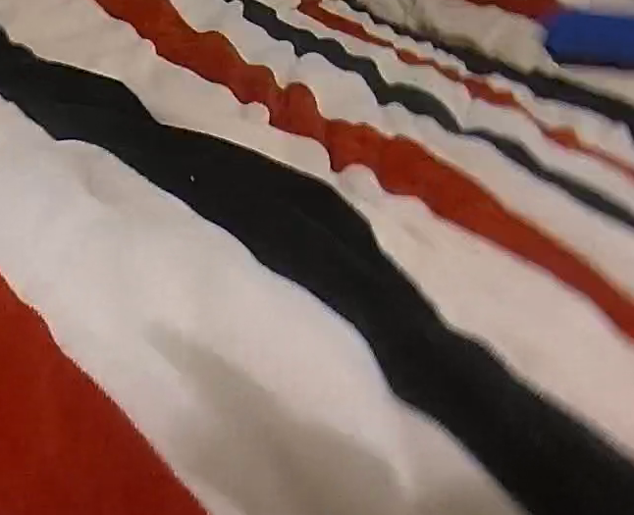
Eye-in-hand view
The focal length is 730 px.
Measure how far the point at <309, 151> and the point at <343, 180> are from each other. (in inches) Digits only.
1.5
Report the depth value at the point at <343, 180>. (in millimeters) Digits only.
418
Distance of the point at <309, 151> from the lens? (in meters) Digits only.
0.445
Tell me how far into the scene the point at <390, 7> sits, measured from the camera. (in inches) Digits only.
46.3
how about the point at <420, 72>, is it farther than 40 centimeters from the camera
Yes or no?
Yes
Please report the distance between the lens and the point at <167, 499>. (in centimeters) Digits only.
16.0
